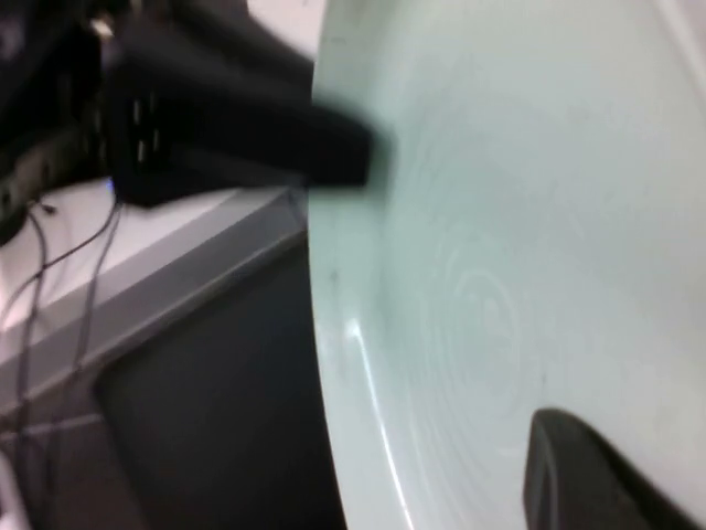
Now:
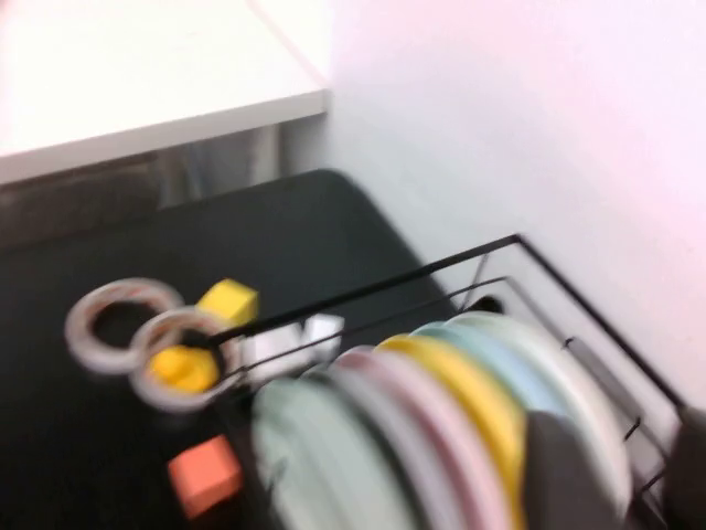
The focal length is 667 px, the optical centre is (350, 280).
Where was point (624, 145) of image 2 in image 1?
out of view
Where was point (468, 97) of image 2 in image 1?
out of view
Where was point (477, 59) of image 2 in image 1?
out of view
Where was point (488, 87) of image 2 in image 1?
out of view
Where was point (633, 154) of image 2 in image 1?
out of view
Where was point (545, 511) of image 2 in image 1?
on the gripper
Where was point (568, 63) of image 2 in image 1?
out of view
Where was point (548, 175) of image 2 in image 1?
out of view
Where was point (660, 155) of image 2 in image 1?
out of view
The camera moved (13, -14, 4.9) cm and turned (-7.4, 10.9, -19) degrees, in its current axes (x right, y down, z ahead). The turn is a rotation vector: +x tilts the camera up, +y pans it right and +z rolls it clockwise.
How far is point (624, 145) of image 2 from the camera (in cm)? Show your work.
In image 1: out of view, so can't triangulate
Depth ≈ 45.8 cm
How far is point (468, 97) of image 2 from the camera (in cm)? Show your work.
In image 1: out of view, so can't triangulate
Depth ≈ 59.0 cm
